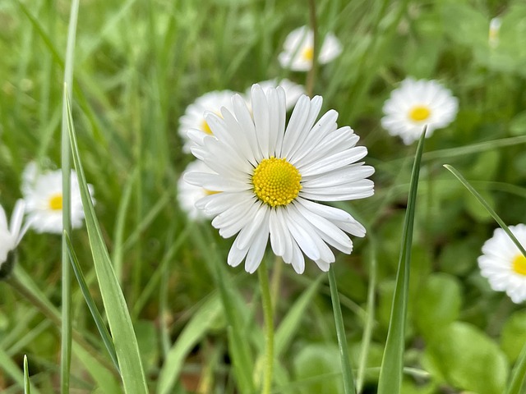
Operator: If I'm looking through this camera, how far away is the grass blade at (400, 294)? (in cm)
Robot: 9.5
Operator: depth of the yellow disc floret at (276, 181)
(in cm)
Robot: 9.6
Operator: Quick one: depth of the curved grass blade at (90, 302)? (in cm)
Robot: 9.5
